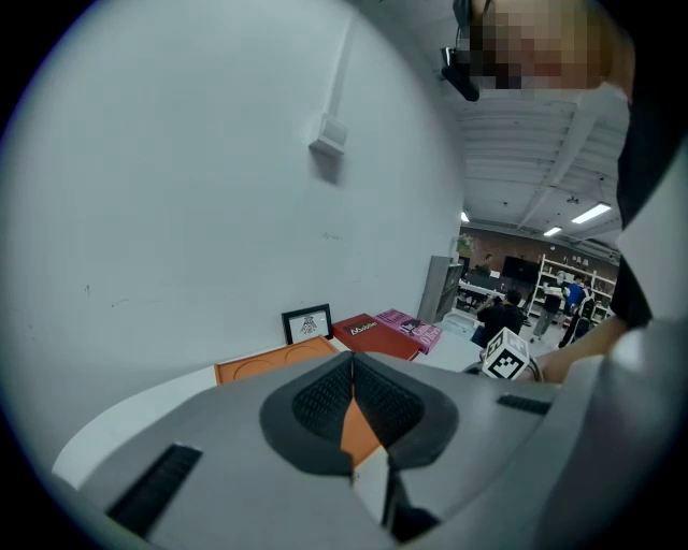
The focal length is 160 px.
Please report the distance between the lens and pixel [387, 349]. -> approx. 43.1 centimeters
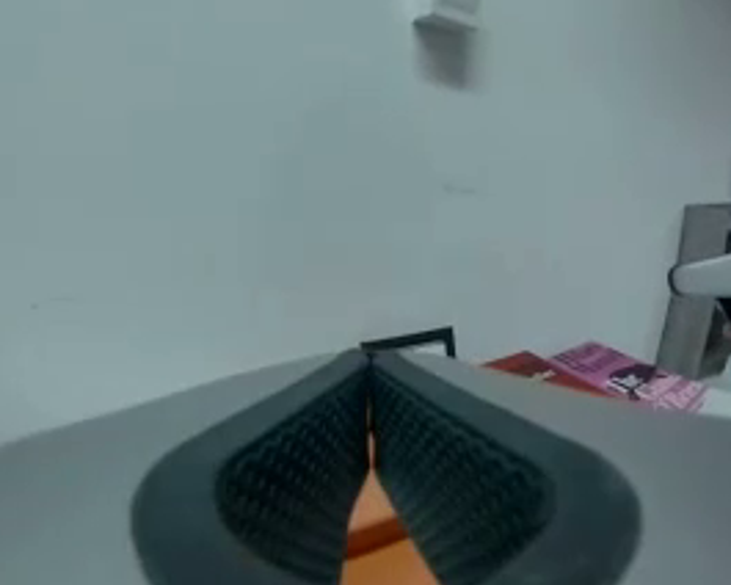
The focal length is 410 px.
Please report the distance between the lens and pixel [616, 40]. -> approx. 69.2 centimeters
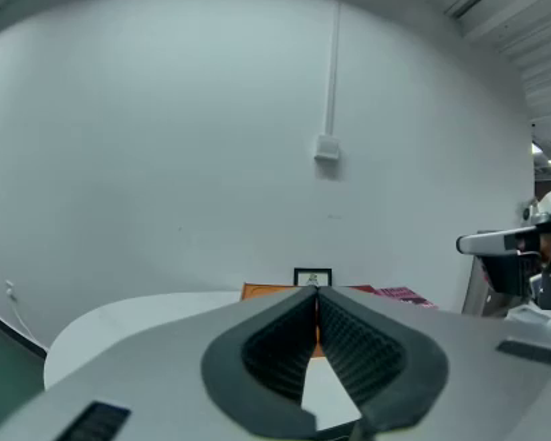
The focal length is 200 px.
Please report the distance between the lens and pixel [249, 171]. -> approx. 73.3 centimeters
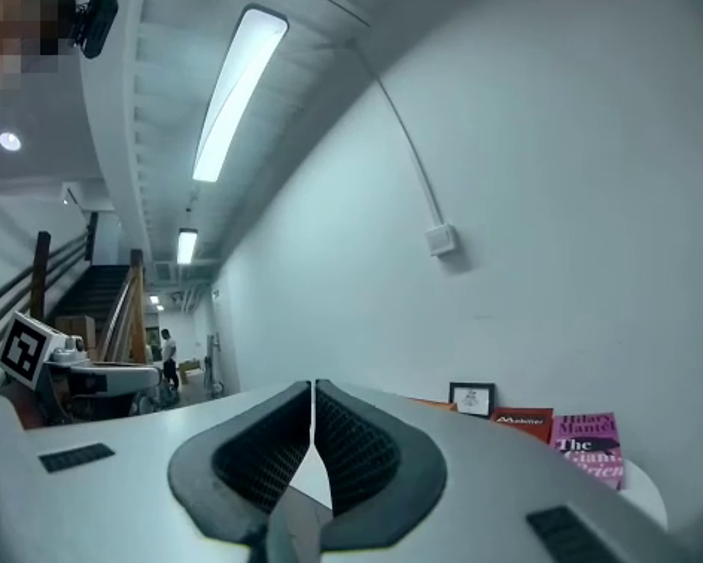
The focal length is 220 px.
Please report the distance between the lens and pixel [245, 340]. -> approx. 247.5 centimeters
